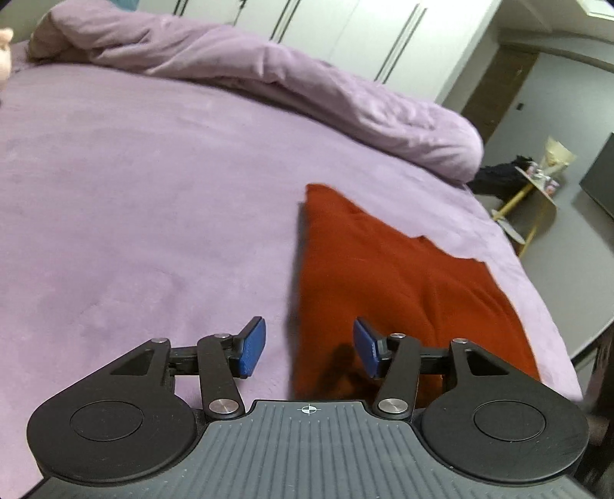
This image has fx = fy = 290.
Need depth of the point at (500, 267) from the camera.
20 inches

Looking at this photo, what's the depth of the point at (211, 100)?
22 inches

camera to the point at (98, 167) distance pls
10 inches

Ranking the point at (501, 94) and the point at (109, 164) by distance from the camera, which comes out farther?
the point at (501, 94)

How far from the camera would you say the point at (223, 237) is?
10 inches

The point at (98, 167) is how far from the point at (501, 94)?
149 inches

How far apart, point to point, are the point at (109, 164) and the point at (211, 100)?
14 inches

